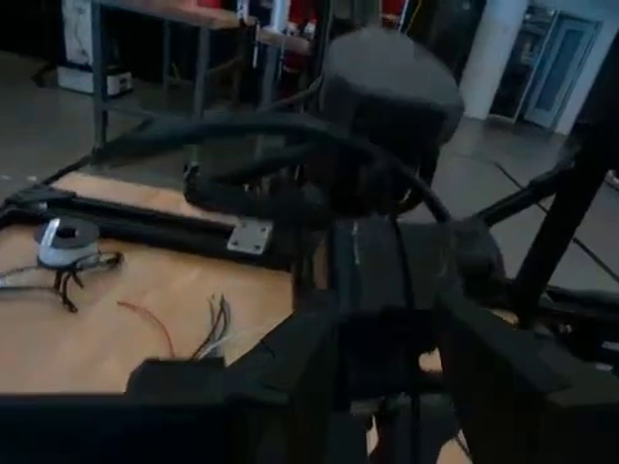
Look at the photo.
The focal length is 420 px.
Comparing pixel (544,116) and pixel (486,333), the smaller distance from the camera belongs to pixel (486,333).
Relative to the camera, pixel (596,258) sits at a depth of 267 cm.
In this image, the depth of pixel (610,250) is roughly 292 cm.
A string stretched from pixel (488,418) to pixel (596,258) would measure 324 cm.
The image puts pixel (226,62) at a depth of 292 cm.
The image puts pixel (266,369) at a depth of 7 cm.
